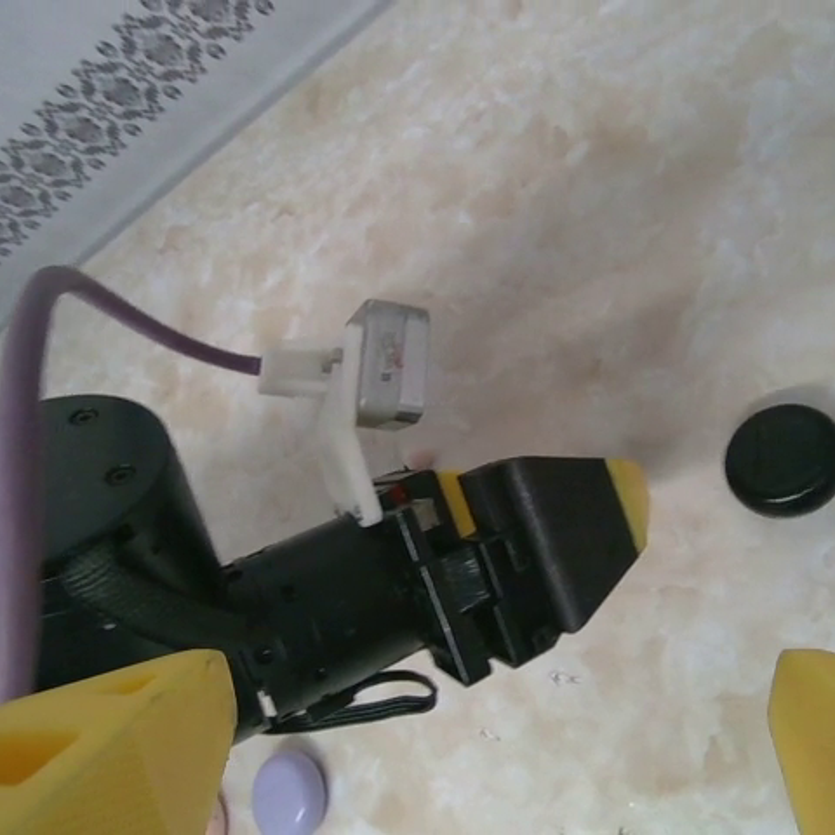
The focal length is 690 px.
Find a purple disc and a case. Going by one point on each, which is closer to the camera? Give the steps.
Purple disc: at (289, 792), depth ≈ 38.8 cm
Case: at (787, 460), depth ≈ 27.3 cm
Compare the depths: 27.3 < 38.8
Closer: case
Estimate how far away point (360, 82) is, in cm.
51.4
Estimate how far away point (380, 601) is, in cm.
19.4
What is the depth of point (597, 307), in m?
0.362
